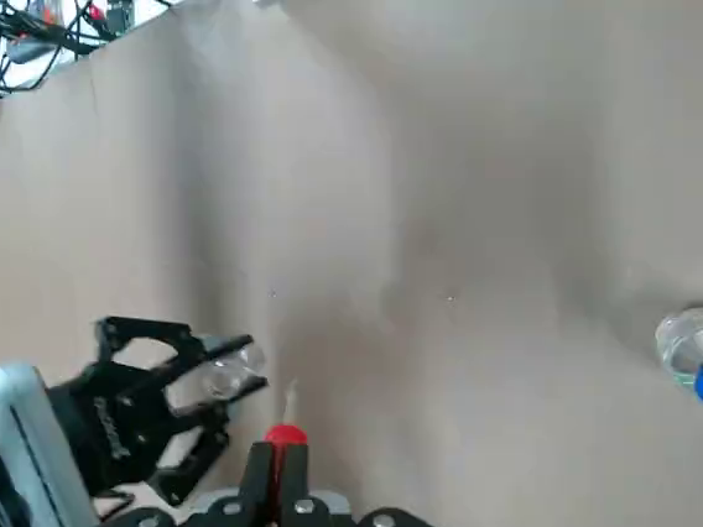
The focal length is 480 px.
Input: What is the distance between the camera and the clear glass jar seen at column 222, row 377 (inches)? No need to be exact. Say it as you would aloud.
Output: fourteen inches
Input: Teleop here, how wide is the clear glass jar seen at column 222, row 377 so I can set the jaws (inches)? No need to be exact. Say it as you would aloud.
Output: one inch
